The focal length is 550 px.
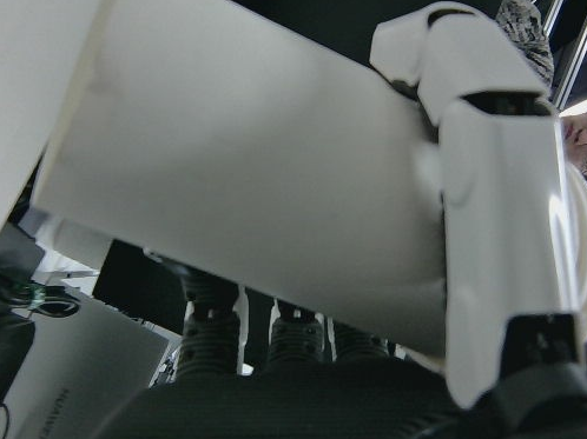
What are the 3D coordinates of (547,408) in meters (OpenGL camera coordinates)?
(0.031, -0.023, -0.066)

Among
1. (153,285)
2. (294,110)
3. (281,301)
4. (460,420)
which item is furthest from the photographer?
(153,285)

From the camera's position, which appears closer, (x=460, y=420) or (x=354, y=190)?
(x=460, y=420)

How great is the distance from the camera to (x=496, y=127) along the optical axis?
83mm

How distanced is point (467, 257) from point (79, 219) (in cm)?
6.9

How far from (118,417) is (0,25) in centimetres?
30.0

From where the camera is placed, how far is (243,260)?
10.6cm

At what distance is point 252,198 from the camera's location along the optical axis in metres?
0.097

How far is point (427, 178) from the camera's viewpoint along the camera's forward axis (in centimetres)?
10.6

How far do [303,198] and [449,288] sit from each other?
0.030 meters

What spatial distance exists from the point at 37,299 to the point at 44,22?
308 millimetres

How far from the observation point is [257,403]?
85 millimetres

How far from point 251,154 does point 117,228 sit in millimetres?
30

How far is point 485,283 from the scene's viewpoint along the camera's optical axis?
0.077m

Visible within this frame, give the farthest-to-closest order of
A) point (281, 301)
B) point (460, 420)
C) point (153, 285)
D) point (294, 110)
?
point (153, 285)
point (281, 301)
point (294, 110)
point (460, 420)

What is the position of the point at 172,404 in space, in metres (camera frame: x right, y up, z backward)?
(-0.019, -0.029, -0.085)

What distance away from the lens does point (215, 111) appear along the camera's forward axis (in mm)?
93

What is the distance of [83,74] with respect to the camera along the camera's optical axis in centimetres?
8.9

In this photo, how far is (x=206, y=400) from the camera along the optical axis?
86 millimetres

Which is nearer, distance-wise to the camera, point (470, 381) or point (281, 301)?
point (470, 381)

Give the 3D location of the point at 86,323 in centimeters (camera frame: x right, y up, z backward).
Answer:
(-28.2, -14.1, -75.2)
